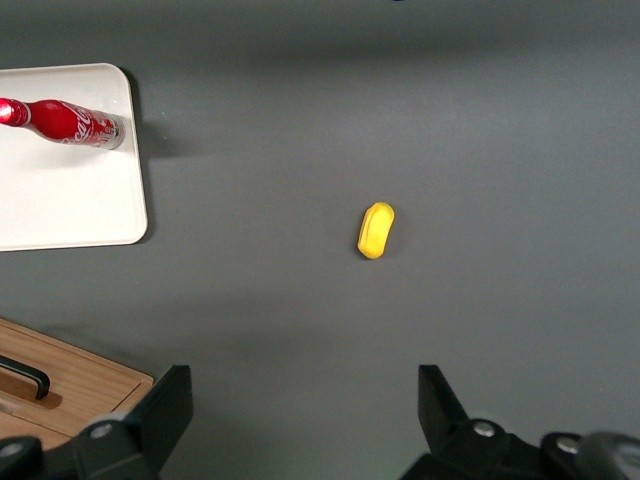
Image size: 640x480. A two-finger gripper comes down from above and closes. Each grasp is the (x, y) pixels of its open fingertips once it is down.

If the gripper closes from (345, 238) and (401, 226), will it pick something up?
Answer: Yes

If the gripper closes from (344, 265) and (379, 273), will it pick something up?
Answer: No

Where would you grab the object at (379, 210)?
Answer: [[354, 223], [391, 234]]

